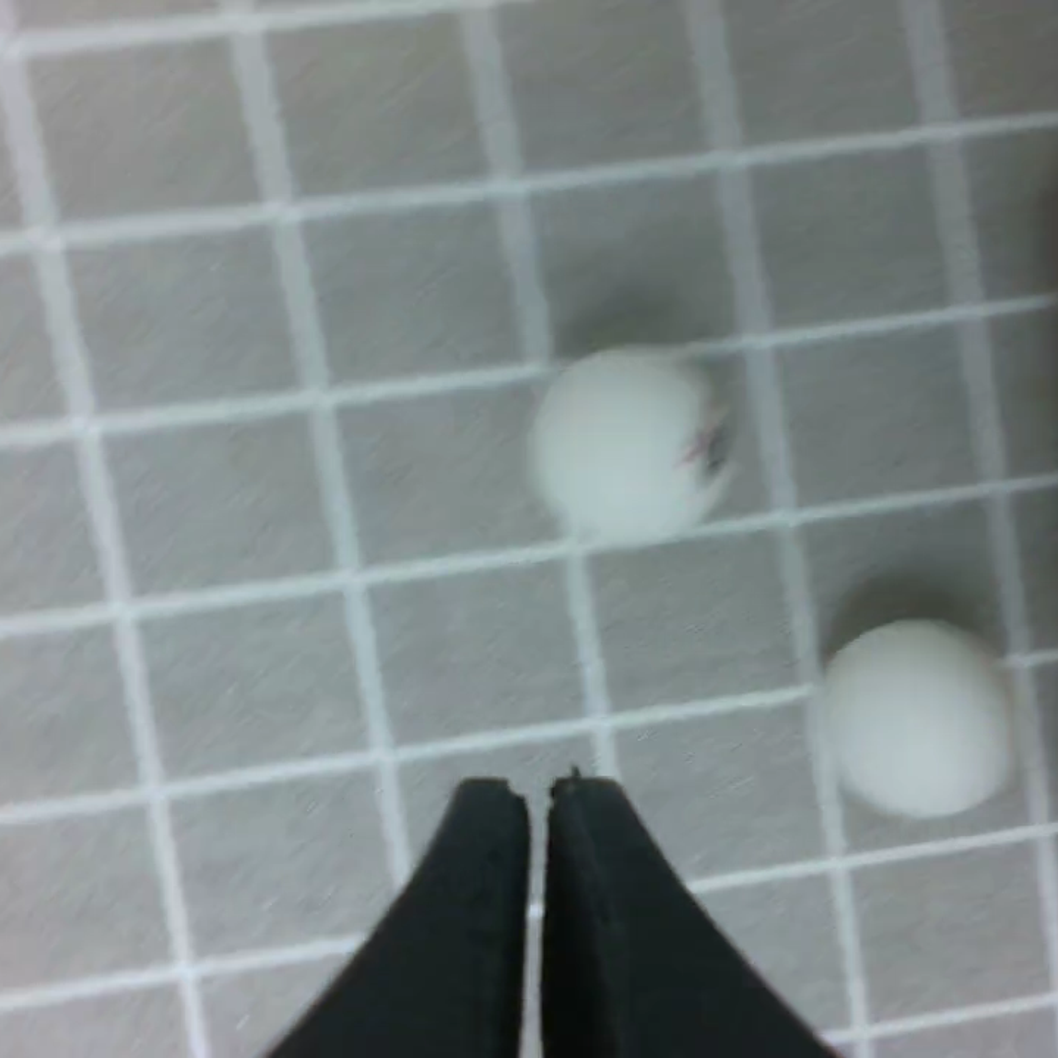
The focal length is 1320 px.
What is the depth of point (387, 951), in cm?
8.6
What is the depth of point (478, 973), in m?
0.083
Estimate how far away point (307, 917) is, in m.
0.272
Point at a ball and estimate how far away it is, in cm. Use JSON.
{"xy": [914, 695], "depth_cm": 25.5}
